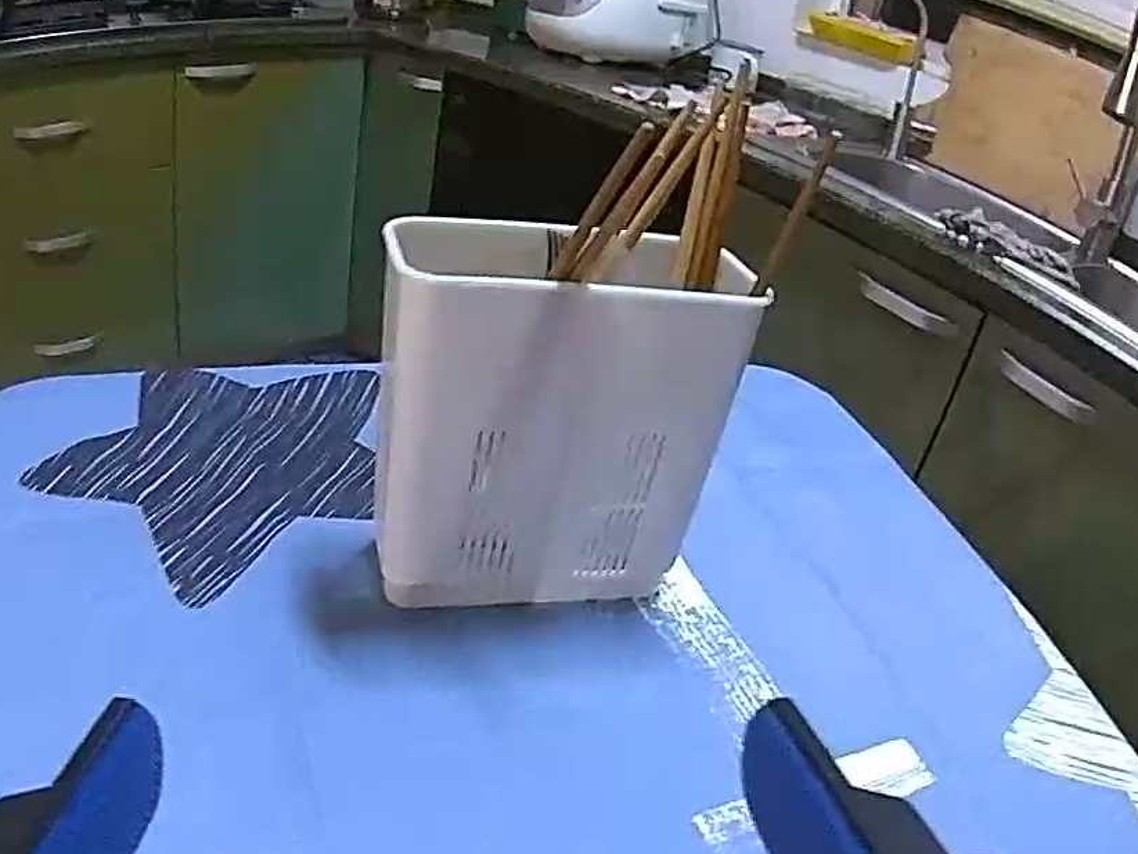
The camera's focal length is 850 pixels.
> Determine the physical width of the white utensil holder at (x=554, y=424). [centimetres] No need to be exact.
About 14 centimeters across.
